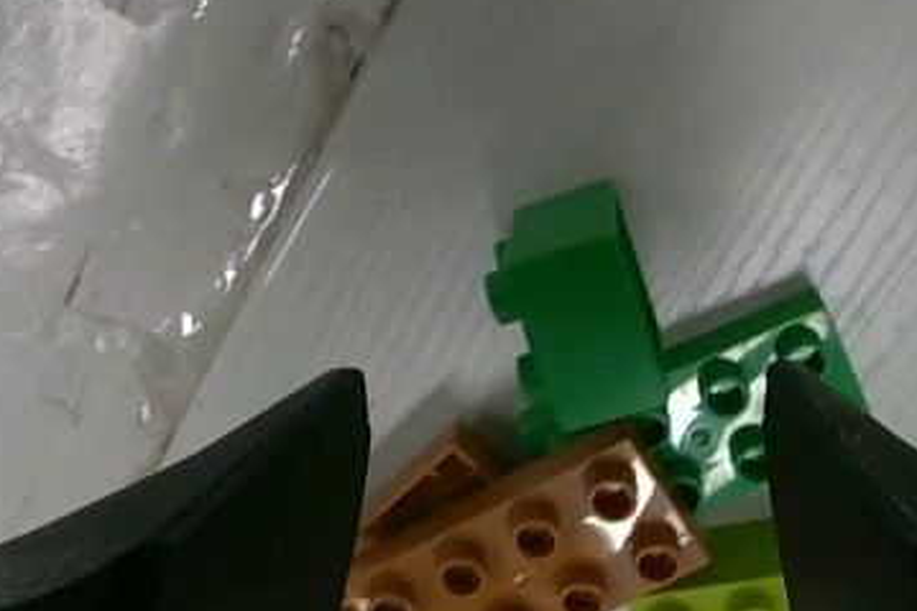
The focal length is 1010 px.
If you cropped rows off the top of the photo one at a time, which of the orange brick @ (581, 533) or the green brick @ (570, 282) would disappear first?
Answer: The green brick.
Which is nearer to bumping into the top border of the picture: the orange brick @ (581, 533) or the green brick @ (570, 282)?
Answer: The green brick.
